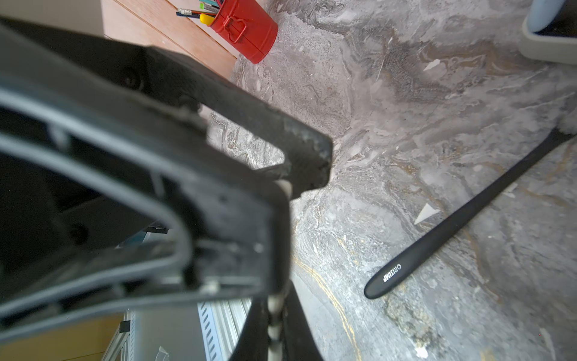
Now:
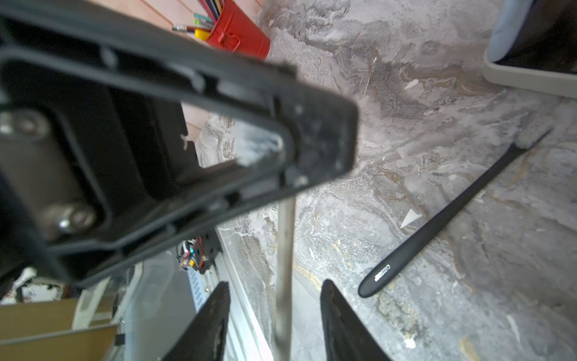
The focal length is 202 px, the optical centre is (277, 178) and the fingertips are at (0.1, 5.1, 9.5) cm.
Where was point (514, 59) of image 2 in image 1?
[560, 28]
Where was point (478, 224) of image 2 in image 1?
[508, 222]
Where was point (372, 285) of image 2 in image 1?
[380, 286]
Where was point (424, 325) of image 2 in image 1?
[439, 333]
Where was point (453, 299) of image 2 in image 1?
[474, 306]
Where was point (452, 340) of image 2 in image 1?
[471, 352]
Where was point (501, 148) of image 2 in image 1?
[539, 134]
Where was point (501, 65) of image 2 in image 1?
[544, 36]
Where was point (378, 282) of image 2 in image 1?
[387, 283]
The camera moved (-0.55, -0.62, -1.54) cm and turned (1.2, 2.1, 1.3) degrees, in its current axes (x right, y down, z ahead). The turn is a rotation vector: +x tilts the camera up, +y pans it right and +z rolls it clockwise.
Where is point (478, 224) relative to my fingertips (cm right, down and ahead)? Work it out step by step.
Same point in image 1: (508, 222)
Lens distortion: small
With the camera's turn undone = (508, 222) rotated by (-1.2, -2.1, -1.3) degrees = (493, 220)
Parallax in x = 493 - 478 = 15 px
Pixels from centre = 493 - 277 = 216 px
Depth = (focal length * move right - pixels from centre * move ahead) / parallax = (202 * (-0.55) - 216 * (-1.54)) / 15 = (-111.1 - (-332.64)) / 15 = 221.54 / 15 = 14.8 cm
Right of the camera: about 14.9 cm
Down from the camera: about 3.2 cm
Offset = (right, down, depth) - fingertips = (14.9, 3.2, 14.8) - (0.1, 5.1, 9.5) = (14.8, -1.9, 5.3) cm
Would closing now pinch that exact spot? no
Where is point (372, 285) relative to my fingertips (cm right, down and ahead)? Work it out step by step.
Same point in image 1: (380, 286)
Lens distortion: small
With the camera's turn undone = (380, 286) rotated by (-1.2, -2.1, -1.3) degrees = (374, 287)
Parallax in x = 374 - 372 = 2 px, too small to triangulate
Depth by eye: about 18.8 cm
Right of the camera: about 8.9 cm
Down from the camera: about 9.4 cm
Offset = (right, down, depth) - fingertips = (8.9, 9.4, 18.8) - (0.1, 5.1, 9.5) = (8.8, 4.3, 9.3) cm
Would closing now pinch that exact spot? no
